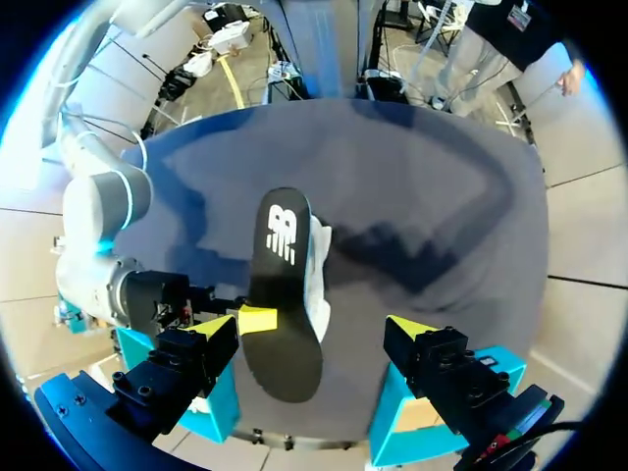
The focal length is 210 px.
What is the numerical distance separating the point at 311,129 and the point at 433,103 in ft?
4.28

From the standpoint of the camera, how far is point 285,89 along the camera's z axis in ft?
2.98

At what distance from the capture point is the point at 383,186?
0.42 metres

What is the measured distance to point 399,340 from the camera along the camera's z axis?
8.0 cm

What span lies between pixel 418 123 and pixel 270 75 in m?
0.98

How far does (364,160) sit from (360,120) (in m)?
0.11

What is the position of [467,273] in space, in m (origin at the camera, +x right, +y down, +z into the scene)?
(0.370, 0.078, 0.389)

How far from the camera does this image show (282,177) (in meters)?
0.45

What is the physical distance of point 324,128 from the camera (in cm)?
44.4

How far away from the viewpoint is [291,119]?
1.494 ft

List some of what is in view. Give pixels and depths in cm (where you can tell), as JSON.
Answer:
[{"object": "insole", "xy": [286, 295], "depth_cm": 20.1}, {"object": "shoe", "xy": [319, 259]}]

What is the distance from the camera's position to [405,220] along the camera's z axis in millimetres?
415

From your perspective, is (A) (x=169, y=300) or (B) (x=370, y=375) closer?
(A) (x=169, y=300)

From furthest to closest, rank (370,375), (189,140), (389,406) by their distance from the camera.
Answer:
(189,140) → (370,375) → (389,406)

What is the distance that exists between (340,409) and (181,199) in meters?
0.73

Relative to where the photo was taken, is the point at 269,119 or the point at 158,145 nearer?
the point at 269,119

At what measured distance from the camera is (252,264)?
20.5 cm

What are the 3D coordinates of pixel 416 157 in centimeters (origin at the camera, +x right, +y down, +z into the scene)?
(24.3, -19.3, 41.3)
